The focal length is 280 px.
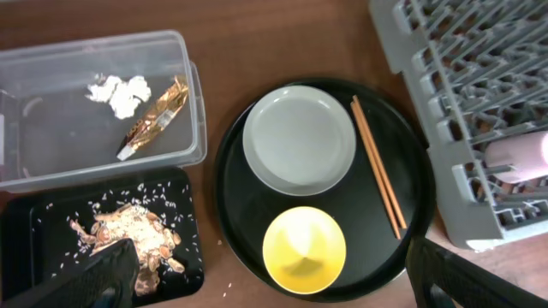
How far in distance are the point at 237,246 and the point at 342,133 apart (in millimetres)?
253

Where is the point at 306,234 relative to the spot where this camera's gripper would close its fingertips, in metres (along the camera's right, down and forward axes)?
(0.051, 0.092, 0.340)

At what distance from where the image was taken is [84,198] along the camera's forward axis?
0.436m

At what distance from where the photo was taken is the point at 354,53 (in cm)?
52.0

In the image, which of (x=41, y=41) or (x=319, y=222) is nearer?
(x=319, y=222)

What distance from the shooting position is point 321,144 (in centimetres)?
47.6

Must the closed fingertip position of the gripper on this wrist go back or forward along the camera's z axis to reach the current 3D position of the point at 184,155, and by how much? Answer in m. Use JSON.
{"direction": "forward", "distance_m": 0.268}

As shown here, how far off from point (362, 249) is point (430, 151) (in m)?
0.198

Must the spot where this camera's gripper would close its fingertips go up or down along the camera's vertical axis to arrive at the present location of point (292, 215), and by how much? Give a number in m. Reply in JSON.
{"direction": "down", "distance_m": 0.056}

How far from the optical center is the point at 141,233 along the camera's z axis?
0.427 m

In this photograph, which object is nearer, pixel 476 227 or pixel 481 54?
pixel 476 227

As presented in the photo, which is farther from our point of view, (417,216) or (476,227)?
(417,216)

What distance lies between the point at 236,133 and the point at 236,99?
2.61 inches

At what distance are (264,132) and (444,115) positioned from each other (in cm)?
28.9

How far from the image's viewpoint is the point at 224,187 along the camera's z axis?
453 mm

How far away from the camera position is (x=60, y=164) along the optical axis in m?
0.443

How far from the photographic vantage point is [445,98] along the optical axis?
1.415 ft

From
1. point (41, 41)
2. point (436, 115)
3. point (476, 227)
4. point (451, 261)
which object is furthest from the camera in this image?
point (41, 41)

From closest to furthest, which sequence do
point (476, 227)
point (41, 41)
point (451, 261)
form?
1. point (451, 261)
2. point (476, 227)
3. point (41, 41)

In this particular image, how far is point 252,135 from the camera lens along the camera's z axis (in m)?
0.467

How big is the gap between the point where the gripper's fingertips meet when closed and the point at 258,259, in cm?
36.3

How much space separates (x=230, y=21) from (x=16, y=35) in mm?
378

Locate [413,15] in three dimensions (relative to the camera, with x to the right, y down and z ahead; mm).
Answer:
(225, -226, 447)

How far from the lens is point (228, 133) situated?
45.5 centimetres

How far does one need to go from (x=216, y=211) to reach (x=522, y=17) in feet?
2.054

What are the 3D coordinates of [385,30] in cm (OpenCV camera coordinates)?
(20.5, -23.0, 50.9)

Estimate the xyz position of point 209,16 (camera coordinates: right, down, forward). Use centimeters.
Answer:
(-12.2, -25.9, 51.7)
